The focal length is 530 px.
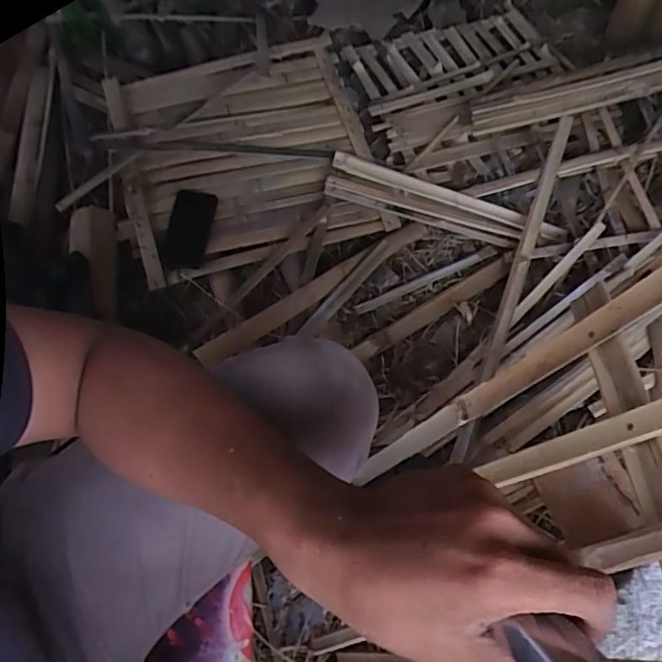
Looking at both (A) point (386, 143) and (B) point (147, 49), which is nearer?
(A) point (386, 143)

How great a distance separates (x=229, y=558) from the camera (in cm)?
41.6

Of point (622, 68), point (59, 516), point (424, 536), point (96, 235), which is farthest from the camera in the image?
point (622, 68)

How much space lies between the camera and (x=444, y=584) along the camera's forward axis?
0.22m

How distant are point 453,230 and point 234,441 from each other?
0.85m

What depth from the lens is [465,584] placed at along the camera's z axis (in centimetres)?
21.6

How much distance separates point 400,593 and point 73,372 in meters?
0.25

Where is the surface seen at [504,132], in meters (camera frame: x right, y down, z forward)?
(0.374, -0.426, 1.133)

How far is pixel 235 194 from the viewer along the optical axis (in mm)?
1054

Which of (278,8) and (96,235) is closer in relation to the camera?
(96,235)

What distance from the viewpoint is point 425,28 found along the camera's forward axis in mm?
1391

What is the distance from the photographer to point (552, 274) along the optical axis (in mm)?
978

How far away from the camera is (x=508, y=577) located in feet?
0.69

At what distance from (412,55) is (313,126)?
0.41 metres

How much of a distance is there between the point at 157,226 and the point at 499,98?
0.78 m

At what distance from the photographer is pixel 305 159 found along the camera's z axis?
3.520 feet

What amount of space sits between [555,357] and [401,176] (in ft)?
2.33

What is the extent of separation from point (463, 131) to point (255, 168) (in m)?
0.47

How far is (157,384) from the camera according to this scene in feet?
1.09

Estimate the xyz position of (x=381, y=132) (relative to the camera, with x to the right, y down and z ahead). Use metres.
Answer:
(0.111, -0.437, 1.163)

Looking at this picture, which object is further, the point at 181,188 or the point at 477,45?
the point at 477,45

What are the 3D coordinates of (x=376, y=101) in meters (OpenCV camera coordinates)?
(0.105, -0.525, 1.206)

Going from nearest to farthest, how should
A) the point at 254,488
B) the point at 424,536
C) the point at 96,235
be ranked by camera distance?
the point at 424,536 → the point at 254,488 → the point at 96,235
